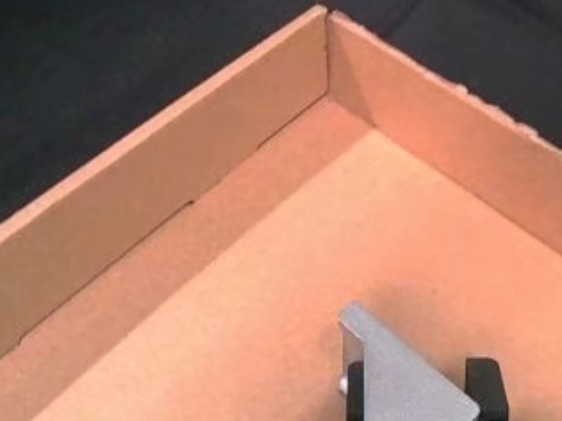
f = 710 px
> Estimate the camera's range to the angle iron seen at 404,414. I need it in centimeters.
Around 14.5 cm.
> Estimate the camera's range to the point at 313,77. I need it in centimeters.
Around 24.4 cm.
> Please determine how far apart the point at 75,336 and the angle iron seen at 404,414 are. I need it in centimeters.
Around 10.7 cm.
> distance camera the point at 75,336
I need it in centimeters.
Around 21.2 cm.
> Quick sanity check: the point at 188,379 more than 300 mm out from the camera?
No.
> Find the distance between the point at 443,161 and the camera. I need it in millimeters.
Around 232 mm.
